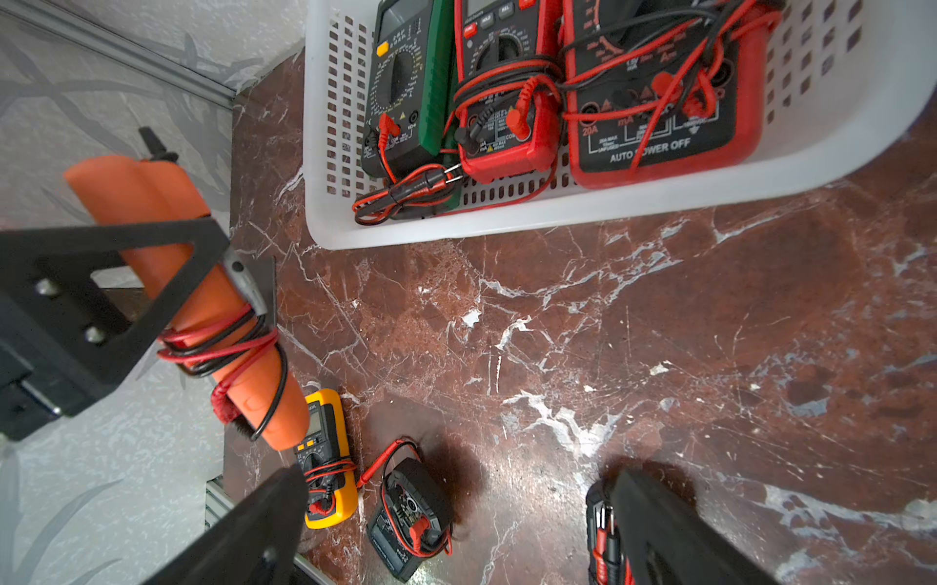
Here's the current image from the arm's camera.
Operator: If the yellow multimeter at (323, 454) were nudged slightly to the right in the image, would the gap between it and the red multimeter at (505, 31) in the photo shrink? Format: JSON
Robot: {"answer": "yes"}
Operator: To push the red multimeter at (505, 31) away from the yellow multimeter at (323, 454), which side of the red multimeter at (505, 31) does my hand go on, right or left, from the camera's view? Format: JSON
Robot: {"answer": "left"}
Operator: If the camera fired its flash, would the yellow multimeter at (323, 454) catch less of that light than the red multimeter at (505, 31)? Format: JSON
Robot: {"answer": "yes"}
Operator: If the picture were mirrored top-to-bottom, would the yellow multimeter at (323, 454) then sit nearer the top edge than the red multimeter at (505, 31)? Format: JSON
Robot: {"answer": "yes"}
